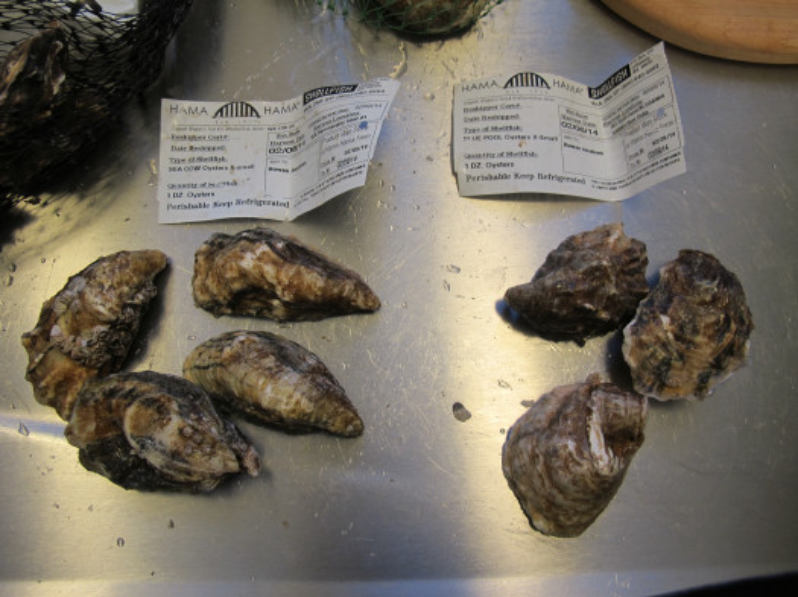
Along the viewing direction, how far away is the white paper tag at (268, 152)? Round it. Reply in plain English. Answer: The white paper tag at (268, 152) has a depth from the camera of 39 centimeters.
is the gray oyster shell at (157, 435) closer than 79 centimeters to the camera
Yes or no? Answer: Yes.
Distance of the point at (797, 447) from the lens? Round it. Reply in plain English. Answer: In camera coordinates, the point at (797, 447) has a depth of 36 centimeters.
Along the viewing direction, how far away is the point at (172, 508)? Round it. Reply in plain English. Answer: Relative to the camera, the point at (172, 508) sits at a depth of 35 centimeters.
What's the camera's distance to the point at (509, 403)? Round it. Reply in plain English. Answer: From the viewpoint of this photo, the point at (509, 403) is 37 centimeters away.
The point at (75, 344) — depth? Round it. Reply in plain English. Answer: The point at (75, 344) sits 34 centimeters from the camera.
